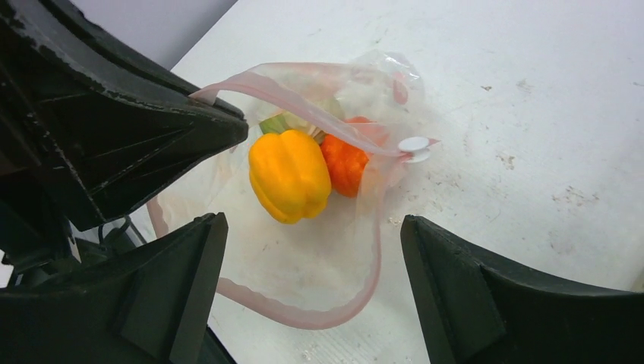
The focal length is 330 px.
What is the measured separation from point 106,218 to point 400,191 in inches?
11.54

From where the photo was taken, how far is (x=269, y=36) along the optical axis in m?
0.53

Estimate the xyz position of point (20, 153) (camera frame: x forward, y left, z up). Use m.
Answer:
(0.091, 0.084, 0.008)

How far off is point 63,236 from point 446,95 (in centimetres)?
39.1

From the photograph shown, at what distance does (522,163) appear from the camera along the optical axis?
340mm

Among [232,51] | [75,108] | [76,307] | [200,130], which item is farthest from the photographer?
[232,51]

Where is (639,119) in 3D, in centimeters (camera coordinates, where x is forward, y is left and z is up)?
(32.4, -31.7, 6.2)

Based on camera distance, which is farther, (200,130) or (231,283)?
(231,283)

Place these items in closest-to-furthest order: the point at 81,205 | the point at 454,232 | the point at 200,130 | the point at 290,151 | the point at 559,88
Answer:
1. the point at 81,205
2. the point at 200,130
3. the point at 290,151
4. the point at 454,232
5. the point at 559,88

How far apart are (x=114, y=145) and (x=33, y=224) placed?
36 millimetres

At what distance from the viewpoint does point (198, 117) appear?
5.54 inches

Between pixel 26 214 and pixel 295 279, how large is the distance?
0.28 metres

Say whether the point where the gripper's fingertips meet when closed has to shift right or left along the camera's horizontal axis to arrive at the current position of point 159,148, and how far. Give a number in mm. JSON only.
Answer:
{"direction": "left", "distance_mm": 64}

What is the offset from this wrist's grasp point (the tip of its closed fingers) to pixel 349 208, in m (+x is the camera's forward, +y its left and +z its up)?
(0.228, -0.037, -0.013)

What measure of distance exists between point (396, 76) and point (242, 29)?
289 millimetres

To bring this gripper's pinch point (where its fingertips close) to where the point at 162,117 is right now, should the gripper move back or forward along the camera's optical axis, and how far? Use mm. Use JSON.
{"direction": "back", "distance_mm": 22}

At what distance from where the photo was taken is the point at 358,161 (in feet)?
1.04

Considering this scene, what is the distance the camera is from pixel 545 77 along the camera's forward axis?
14.45 inches

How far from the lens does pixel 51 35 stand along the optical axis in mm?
83

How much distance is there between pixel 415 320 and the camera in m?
0.32

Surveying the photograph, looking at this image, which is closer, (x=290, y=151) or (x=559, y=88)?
(x=290, y=151)

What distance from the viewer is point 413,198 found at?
36.0cm

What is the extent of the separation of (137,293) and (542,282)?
9.4 cm

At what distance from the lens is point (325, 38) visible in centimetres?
48.8

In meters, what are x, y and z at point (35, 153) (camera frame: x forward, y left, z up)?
(0.095, 0.083, 0.008)

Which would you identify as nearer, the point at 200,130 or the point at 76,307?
the point at 76,307

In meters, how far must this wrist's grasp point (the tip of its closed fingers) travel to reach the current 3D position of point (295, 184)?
0.14
